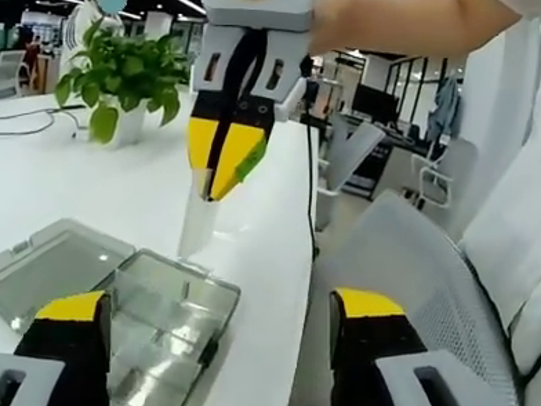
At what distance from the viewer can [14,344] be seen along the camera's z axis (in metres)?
0.156

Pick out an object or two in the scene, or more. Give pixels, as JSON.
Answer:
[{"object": "clear divider", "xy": [198, 229]}]

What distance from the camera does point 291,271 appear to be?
40.4 centimetres

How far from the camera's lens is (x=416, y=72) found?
4464 millimetres

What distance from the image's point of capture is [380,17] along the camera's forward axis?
9.66 inches

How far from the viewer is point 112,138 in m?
0.596

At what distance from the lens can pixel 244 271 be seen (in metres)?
0.375

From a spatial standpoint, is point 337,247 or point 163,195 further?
point 163,195

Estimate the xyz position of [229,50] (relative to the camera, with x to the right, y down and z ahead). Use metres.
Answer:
(-0.026, -0.106, 0.181)

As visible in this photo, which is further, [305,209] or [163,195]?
[305,209]

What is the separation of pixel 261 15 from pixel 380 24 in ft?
0.529

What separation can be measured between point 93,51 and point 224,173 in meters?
0.637

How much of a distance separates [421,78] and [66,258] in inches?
213.78

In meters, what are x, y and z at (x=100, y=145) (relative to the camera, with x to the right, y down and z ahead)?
(-0.410, -0.133, 0.607)

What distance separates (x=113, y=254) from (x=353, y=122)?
3.316 m

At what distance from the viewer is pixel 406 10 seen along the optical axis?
24.6cm

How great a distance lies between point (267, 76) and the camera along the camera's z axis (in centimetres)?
17.4

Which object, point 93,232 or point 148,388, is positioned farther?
point 93,232
